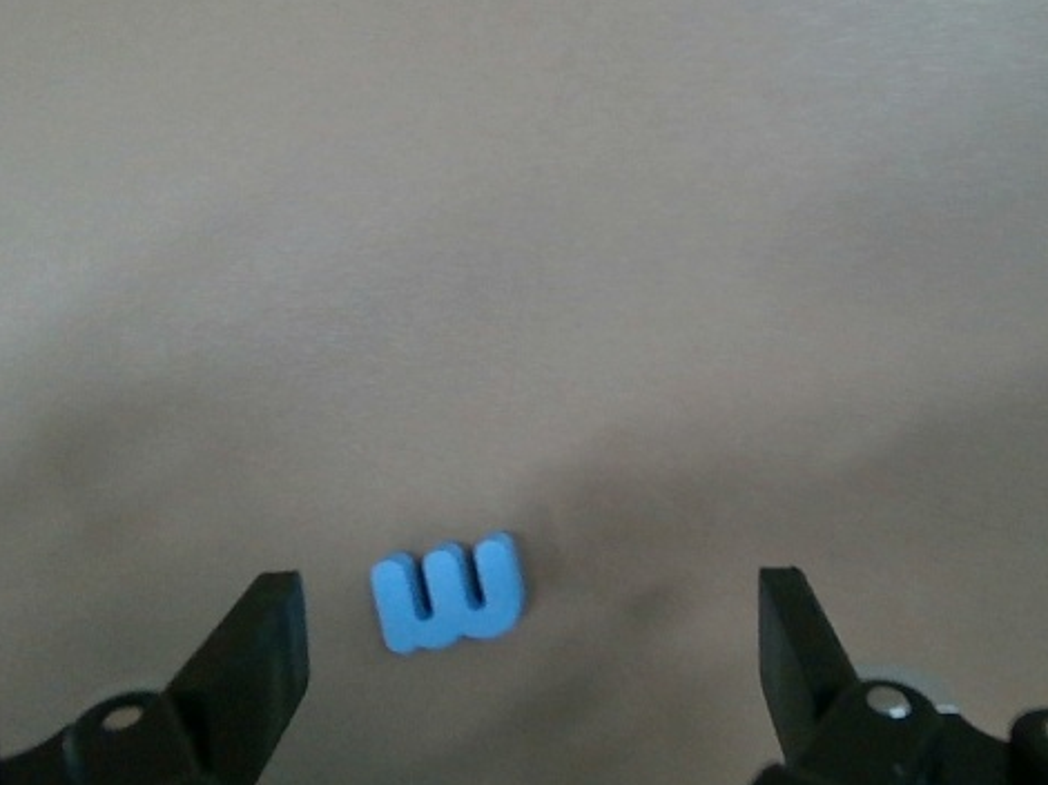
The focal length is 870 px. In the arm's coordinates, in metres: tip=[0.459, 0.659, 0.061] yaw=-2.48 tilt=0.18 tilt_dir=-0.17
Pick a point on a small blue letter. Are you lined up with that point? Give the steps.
Small blue letter: at (458, 605)
Where the gripper would land: (573, 510)
Error right in the picture ≈ -0.028 m
Error up in the picture ≈ -0.023 m
Picture right, in the arm's axes = (cos(yaw), sin(yaw)) = (cos(-2.48), sin(-2.48)) = (-0.789, -0.614)
Picture up, in the arm's axes = (-sin(yaw), cos(yaw)) = (0.614, -0.789)
Move = error right · picture right + error up · picture up = -0.028 · (-0.789, -0.614) + (-0.023) · (0.614, -0.789) = (0.008, 0.035) m
Goal = tip + move = (0.459, 0.659) + (0.008, 0.035) = (0.467, 0.694) m
Length of the move = √(0.008² + 0.035²) = 0.036 m
Lined up (within 0.02 m)? 0.036 ≥ 0.02, so no
